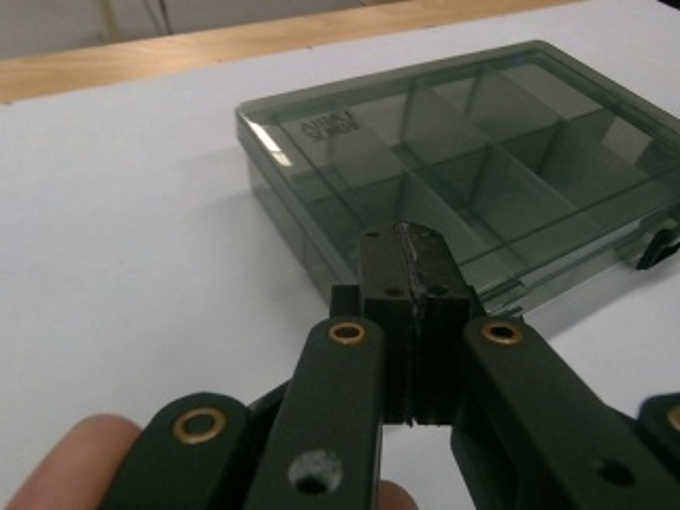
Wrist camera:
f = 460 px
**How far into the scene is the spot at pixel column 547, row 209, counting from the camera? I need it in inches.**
7.5 inches

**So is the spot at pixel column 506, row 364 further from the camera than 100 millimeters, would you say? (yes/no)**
no

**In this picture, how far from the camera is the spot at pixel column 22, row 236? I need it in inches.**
8.2 inches

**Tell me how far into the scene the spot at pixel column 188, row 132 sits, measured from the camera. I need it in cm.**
26.9 centimeters

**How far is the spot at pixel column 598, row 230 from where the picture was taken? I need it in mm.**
172 millimeters

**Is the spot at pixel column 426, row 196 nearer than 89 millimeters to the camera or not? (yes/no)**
no

